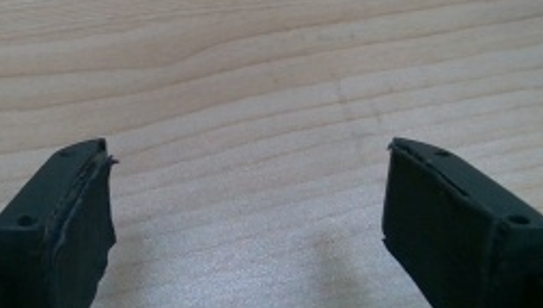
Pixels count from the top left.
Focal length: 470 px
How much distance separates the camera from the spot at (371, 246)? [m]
Its depth is about 0.128 m.
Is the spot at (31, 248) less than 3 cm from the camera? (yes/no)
No
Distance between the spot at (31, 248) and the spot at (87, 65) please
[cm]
Around 9.2 cm, point to point.
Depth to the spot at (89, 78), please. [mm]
The spot at (89, 78) sits about 139 mm away.
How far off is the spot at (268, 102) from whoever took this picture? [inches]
5.6 in, roughly.
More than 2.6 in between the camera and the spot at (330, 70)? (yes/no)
Yes
